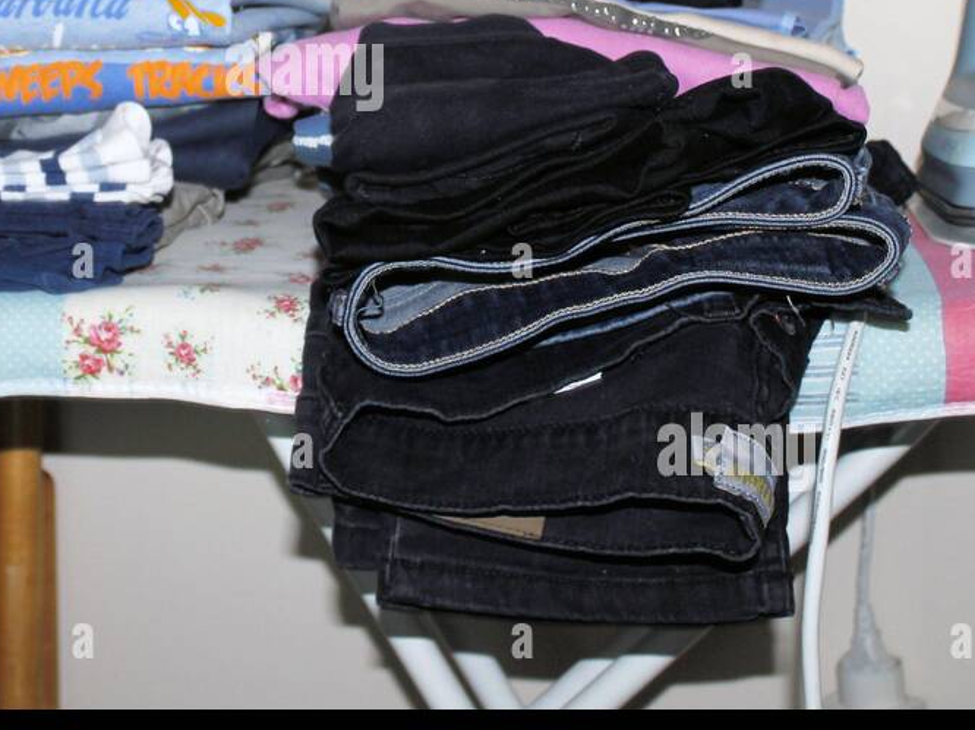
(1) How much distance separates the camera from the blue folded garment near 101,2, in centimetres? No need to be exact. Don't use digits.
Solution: One hundred twenty-four centimetres.
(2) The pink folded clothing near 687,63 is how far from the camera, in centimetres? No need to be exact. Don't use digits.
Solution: One hundred fifteen centimetres.
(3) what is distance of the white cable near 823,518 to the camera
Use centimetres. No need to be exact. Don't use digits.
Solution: One hundred ten centimetres.
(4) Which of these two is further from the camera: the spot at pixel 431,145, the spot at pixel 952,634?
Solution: The spot at pixel 952,634.
